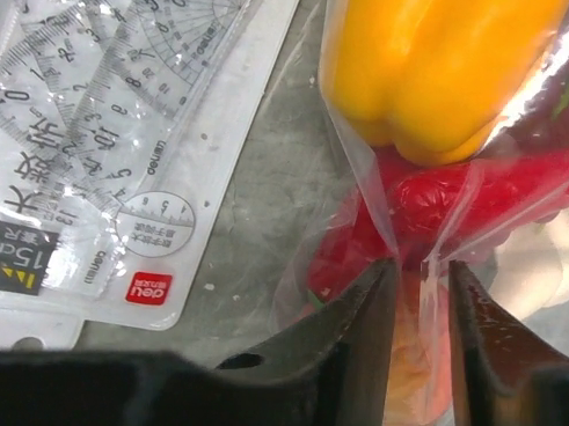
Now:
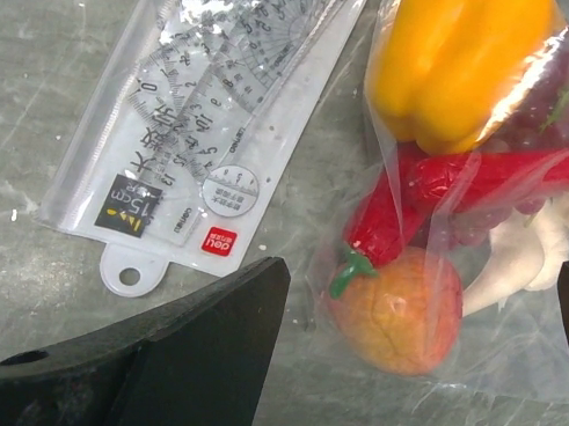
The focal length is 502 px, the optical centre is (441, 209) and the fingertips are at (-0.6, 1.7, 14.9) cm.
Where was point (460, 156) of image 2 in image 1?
[456, 170]
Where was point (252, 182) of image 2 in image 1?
[183, 210]
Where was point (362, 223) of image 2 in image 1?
[331, 265]
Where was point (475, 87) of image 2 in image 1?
[473, 77]
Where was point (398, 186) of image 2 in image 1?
[379, 207]
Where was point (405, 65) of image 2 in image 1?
[371, 50]
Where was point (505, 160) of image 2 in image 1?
[513, 171]
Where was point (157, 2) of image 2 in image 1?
out of view
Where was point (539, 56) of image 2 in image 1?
[563, 27]
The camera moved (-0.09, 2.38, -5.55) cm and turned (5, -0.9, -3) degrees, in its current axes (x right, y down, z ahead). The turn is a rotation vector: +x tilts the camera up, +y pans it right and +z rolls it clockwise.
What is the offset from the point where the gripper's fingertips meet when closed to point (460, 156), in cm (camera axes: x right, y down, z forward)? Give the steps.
Same point in image 1: (456, 170)
Lens distortion: small
With the camera's turn undone = (456, 170) rotated by (-5, 0.9, 3) degrees = (465, 215)
Disparity in y = 215 - 156 = 59 px
Pixels from centre = 215 - 209 = 6 px
Depth = (focal length * move down - pixels from centre * move ahead) / disparity = (502 * 2.38 - 6 * (-5.55)) / 59 = (1194.76 - (-33.3)) / 59 = 1228.06 / 59 = 20.8 cm
Right of the camera = (x - centre x) * depth / focal length = (460 - 441) * 20.8 / 502 = 0.8 cm
Down from the camera = (y - centre y) * depth / focal length = (156 - 209) * 20.8 / 502 = -2.2 cm
Offset = (right, down, depth) - fingertips = (0.8, -2.2, 20.8) - (-0.6, 1.7, 14.9) = (1.4, -3.9, 5.9) cm
Between the fingers? no
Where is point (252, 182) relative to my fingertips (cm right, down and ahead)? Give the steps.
Same point in image 1: (183, 210)
Lens distortion: small
With the camera's turn undone = (183, 210) rotated by (-5, 0.9, 3) degrees = (191, 240)
Disparity in x = 191 - 252 = -61 px
Pixels from centre = 191 - 441 = -250 px
Depth = (focal length * move right - pixels from centre * move ahead) / disparity = (502 * (-0.09) - (-250) * (-5.55)) / (-61) = (-45.18 - 1387.5) / (-61) = -1432.68 / (-61) = 23.5 cm
Right of the camera = (x - centre x) * depth / focal length = (252 - 441) * 23.5 / 502 = -8.8 cm
Down from the camera = (y - centre y) * depth / focal length = (182 - 209) * 23.5 / 502 = -1.3 cm
Offset = (right, down, depth) - fingertips = (-8.8, -1.3, 23.5) - (-0.6, 1.7, 14.9) = (-8.2, -3.0, 8.6) cm
Between the fingers? no
